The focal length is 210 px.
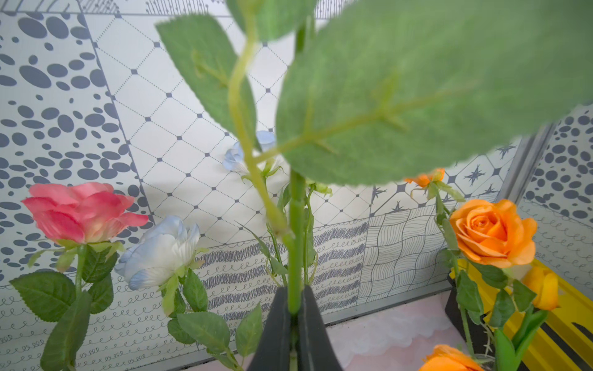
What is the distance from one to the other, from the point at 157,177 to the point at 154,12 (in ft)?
0.668

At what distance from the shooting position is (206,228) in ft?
1.237

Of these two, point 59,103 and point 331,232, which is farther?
point 331,232

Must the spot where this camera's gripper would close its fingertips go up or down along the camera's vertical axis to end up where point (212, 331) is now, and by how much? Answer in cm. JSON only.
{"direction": "down", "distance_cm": 9.9}

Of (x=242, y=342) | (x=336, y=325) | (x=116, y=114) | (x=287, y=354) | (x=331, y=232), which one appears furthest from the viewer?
(x=336, y=325)

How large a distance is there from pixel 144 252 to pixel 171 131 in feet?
0.558

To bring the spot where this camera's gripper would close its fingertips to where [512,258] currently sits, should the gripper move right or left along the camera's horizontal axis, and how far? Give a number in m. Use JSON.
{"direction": "right", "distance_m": 0.224}

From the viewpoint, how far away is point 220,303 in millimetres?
455

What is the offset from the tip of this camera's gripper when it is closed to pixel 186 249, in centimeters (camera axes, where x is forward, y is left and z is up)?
(12.2, 11.1, -1.7)

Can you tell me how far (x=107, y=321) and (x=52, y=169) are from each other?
297mm

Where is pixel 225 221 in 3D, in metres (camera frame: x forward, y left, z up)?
(0.382, 0.123, -0.070)

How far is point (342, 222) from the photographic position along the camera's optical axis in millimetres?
450

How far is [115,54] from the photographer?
0.842 feet

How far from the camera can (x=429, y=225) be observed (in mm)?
526

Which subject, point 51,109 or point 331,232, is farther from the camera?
point 331,232

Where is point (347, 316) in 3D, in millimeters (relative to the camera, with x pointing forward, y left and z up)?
(550, -146, -336)

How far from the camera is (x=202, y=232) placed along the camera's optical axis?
379mm

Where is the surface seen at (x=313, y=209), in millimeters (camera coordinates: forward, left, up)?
(418, -43, -54)

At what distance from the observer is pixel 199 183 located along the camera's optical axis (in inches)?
13.51

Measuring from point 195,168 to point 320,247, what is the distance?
0.296 meters

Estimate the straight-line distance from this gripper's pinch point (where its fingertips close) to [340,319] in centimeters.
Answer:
54.6

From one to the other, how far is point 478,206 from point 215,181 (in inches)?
14.46

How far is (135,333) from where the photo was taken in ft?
1.417

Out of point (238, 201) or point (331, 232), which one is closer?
point (238, 201)

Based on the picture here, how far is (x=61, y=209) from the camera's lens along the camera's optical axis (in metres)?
0.167

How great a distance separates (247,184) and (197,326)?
7.91 inches

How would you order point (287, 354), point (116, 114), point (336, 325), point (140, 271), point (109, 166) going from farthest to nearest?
1. point (336, 325)
2. point (109, 166)
3. point (116, 114)
4. point (140, 271)
5. point (287, 354)
